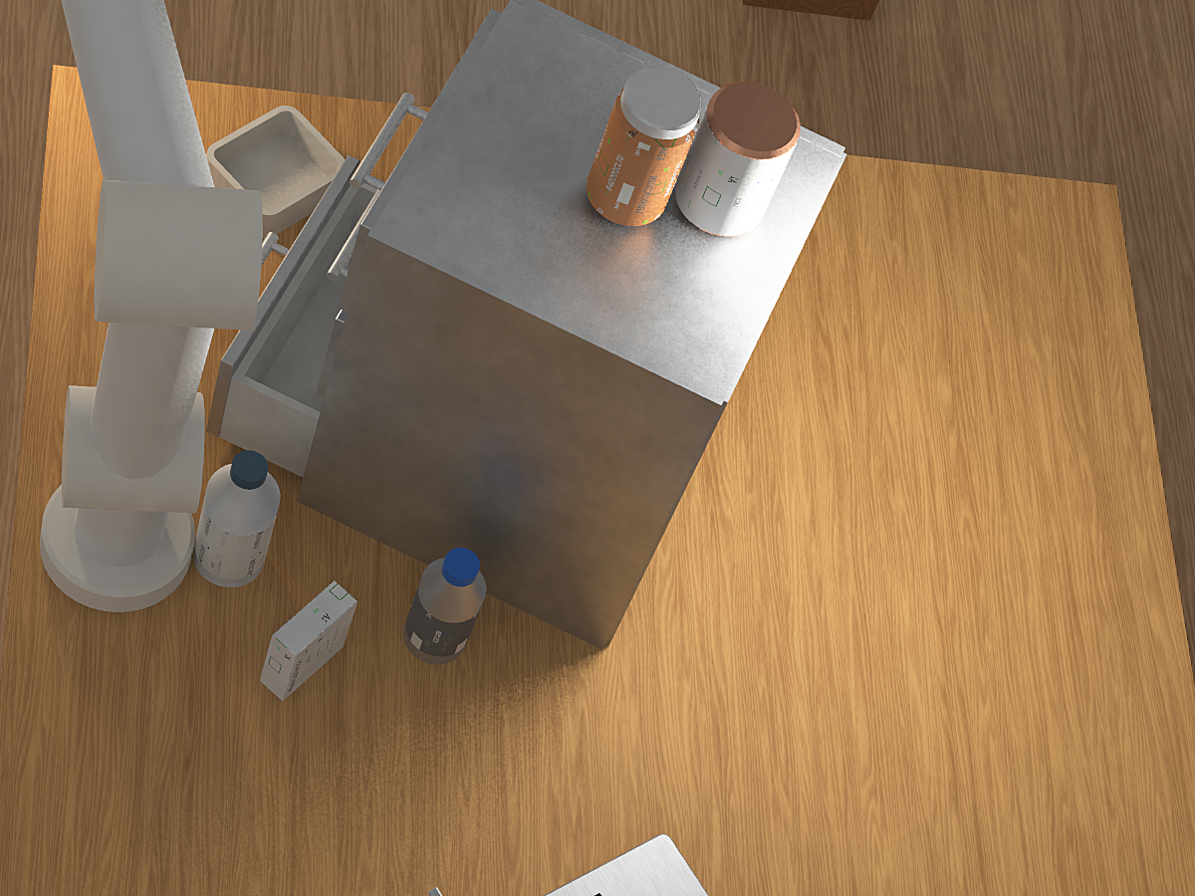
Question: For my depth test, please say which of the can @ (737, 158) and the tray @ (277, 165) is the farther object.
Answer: the tray

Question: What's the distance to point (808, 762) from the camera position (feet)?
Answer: 8.2 ft

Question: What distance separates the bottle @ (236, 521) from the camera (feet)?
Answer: 7.8 ft

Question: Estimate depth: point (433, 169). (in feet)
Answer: 7.3 ft

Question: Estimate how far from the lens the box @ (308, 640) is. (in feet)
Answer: 7.8 ft

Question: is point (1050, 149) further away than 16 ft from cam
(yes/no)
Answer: no

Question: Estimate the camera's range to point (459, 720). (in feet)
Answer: 8.1 ft

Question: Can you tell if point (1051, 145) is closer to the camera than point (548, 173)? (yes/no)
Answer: no

